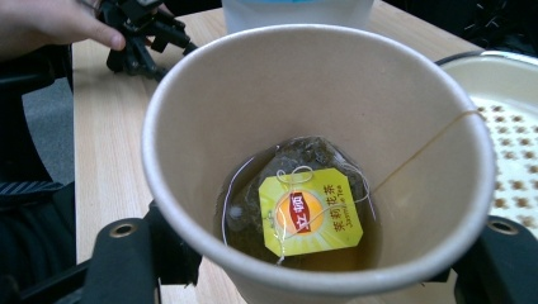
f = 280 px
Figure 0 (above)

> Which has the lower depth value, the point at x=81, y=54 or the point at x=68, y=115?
point at x=81, y=54
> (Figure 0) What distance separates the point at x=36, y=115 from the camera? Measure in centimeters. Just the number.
141.6
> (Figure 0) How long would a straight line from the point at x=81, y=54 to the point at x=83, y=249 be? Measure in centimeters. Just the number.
36.5
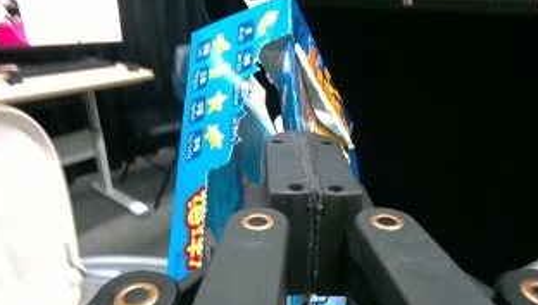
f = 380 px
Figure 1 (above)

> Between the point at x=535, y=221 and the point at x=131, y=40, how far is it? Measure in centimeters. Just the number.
216.7
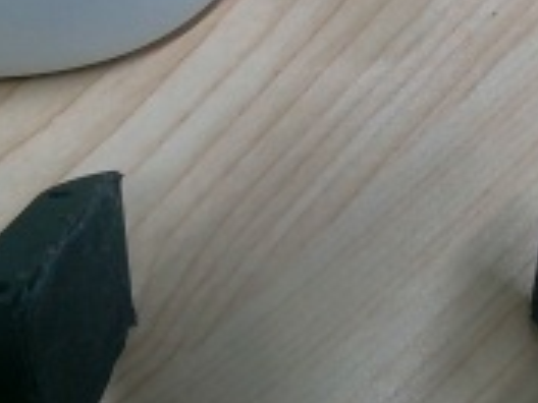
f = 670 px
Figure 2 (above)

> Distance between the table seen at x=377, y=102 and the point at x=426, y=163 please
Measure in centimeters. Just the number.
1.5
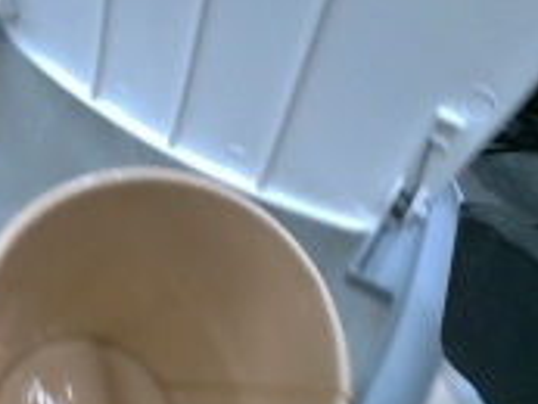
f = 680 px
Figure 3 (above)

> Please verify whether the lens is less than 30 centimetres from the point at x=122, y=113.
yes
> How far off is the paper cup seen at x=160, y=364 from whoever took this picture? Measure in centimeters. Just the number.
18.9
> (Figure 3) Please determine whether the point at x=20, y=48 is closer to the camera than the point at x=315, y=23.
no
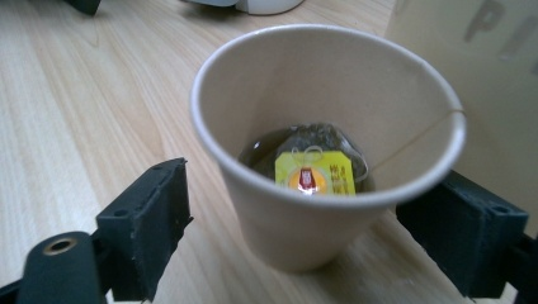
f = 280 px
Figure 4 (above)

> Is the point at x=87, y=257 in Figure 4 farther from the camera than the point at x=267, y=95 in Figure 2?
no
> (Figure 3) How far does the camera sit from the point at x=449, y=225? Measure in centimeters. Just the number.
18.6
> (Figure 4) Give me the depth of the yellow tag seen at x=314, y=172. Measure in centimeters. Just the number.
11.2
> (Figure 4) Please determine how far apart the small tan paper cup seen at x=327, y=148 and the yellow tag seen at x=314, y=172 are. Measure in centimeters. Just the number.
1.4
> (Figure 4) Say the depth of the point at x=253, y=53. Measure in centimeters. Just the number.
10.0
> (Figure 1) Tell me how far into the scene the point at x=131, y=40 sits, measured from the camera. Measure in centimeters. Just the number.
226.3
